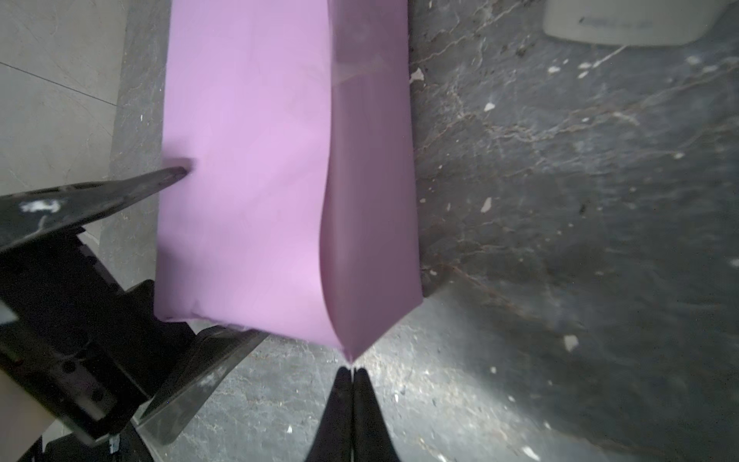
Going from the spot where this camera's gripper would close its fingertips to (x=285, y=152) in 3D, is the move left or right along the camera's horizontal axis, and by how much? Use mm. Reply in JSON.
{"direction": "left", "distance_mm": 24}

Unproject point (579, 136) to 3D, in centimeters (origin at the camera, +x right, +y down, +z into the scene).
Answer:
(9.3, -3.7, 10.7)

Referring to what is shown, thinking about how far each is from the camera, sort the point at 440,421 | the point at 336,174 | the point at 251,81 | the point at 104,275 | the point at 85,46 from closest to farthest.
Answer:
the point at 336,174
the point at 251,81
the point at 440,421
the point at 104,275
the point at 85,46

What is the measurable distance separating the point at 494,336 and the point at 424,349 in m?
0.035

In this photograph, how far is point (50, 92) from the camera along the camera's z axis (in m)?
0.475

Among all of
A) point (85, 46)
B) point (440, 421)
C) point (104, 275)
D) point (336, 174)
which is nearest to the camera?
point (336, 174)

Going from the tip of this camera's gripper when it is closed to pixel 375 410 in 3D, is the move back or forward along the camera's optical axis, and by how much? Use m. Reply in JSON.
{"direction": "back", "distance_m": 0.024}

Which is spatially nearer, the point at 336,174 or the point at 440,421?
the point at 336,174

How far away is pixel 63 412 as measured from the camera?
0.127 meters

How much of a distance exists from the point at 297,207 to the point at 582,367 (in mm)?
124

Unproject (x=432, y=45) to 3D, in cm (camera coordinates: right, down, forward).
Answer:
(4.4, -9.8, 14.5)

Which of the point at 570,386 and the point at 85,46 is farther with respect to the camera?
the point at 85,46

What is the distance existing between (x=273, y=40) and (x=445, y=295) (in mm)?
132

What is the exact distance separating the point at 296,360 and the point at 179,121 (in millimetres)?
158

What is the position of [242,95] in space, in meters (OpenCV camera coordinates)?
(-0.048, -0.055, 0.111)

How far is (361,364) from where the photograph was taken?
0.157 metres

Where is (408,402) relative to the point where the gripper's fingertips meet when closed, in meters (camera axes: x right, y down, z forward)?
(0.030, 0.036, 0.045)

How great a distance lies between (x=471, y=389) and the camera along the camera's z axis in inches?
4.84

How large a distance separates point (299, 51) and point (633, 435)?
177 millimetres

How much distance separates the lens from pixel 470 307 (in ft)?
0.412

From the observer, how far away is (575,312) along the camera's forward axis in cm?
10.4

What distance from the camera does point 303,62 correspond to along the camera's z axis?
92mm

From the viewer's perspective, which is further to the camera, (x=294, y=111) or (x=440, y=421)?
(x=440, y=421)

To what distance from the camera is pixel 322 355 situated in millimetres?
174

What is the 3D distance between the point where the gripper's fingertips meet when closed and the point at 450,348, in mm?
60

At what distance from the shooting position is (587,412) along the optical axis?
0.100 m

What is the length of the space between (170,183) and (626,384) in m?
0.210
